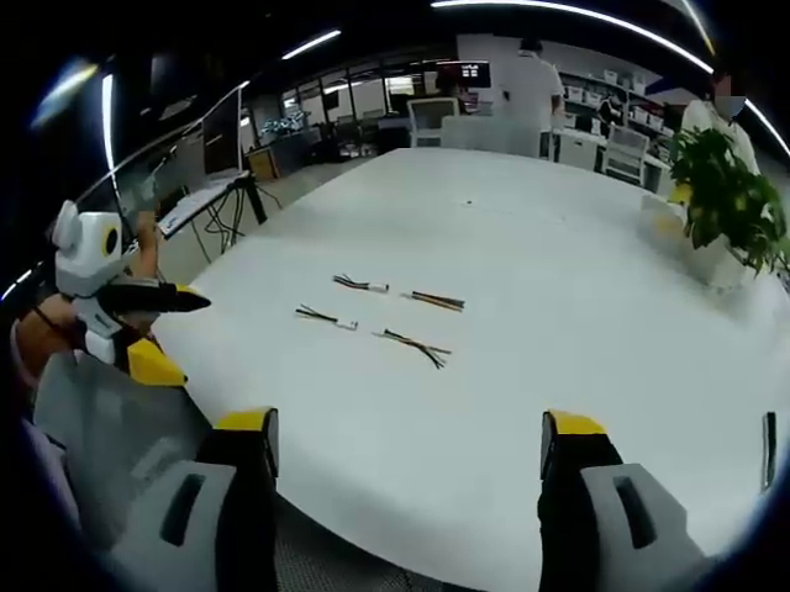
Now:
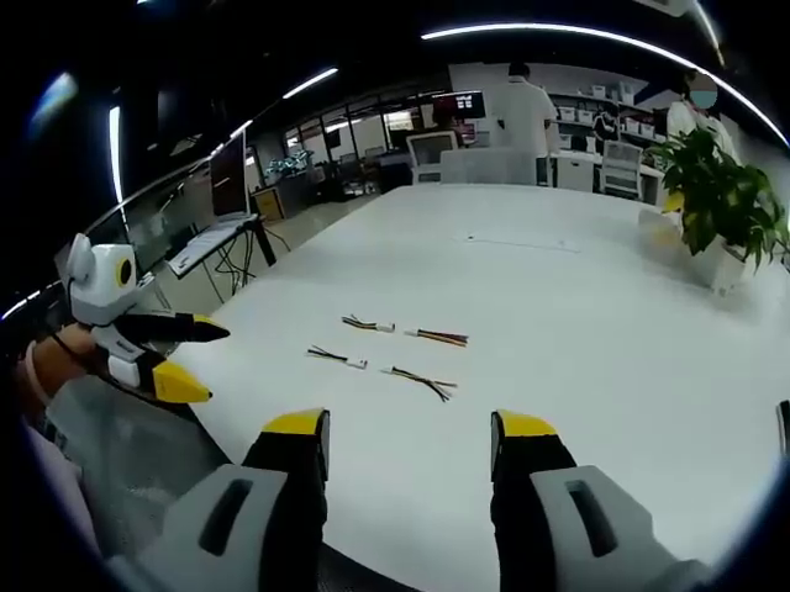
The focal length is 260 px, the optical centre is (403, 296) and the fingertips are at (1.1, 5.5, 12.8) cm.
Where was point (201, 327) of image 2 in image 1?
[184, 297]
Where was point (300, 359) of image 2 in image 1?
[288, 320]
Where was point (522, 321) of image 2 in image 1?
[520, 290]
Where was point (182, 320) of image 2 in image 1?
[164, 289]
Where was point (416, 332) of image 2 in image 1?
[411, 294]
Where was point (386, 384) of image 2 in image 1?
[377, 347]
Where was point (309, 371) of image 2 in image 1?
[296, 333]
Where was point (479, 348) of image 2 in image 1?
[475, 314]
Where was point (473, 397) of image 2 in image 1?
[468, 365]
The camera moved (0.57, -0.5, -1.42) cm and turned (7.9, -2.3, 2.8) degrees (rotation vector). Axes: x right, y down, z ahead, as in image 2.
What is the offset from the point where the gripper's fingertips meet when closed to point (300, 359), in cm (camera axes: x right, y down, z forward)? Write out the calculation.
Match in image 1: (288, 320)
Lens distortion: small
Without the rotation = (288, 320) rotated by (-7.9, 2.3, -2.8) degrees = (300, 362)
Disparity in y = 362 − 359 = 3 px, too small to triangulate
Depth ≈ 34.3 cm
Right of the camera ≈ -14.7 cm
Down from the camera ≈ 9.1 cm
Offset = (right, down, depth) − fingertips = (-14.7, 9.1, 34.3) − (1.1, 5.5, 12.8) = (-15.8, 3.6, 21.5) cm
Would closing now pinch that exact spot? no
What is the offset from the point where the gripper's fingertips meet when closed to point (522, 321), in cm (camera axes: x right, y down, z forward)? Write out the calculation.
Match in image 1: (520, 290)
Lens distortion: too large to triangulate
Depth ≈ 32.8 cm
Right of the camera ≈ 16.3 cm
Down from the camera ≈ 3.4 cm
Offset = (right, down, depth) − fingertips = (16.3, 3.4, 32.8) − (1.1, 5.5, 12.8) = (15.2, -2.1, 20.0) cm
Would closing now pinch that exact spot? no
